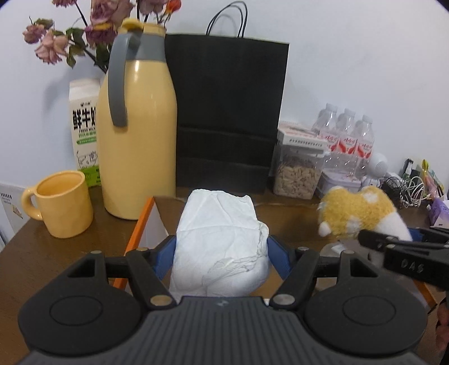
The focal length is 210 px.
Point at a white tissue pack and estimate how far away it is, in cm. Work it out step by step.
Position in the image: (222, 233)
Opposite edges: (176, 243), (267, 254)
Apparent size = √((267 − 176)² + (254 − 243)²) = 92 px
Real size ≈ 6.3 cm
Distance from the camera = focal length × real size / apparent size = 210 × 6.3 / 92 = 14.4 cm
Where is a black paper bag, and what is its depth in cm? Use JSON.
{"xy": [227, 112], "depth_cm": 39.2}
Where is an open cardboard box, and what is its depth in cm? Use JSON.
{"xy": [151, 222], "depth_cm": 24.1}
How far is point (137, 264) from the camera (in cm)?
8.3
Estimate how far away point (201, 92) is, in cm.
37.9
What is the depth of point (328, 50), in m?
0.409
